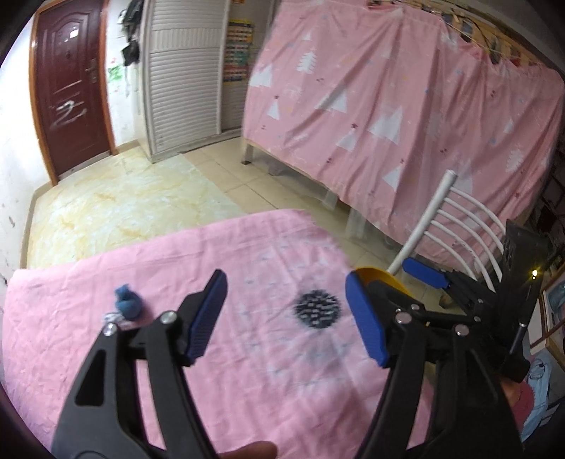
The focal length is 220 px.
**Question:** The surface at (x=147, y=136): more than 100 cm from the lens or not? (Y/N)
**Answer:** Y

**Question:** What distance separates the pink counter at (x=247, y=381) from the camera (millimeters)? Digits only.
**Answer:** 162

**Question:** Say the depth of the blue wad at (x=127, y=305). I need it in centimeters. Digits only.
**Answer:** 16.5

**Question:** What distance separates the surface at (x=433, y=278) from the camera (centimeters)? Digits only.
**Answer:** 19.1

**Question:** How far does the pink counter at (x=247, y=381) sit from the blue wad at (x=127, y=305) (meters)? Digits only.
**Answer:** 0.139

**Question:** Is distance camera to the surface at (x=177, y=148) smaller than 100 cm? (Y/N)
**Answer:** N

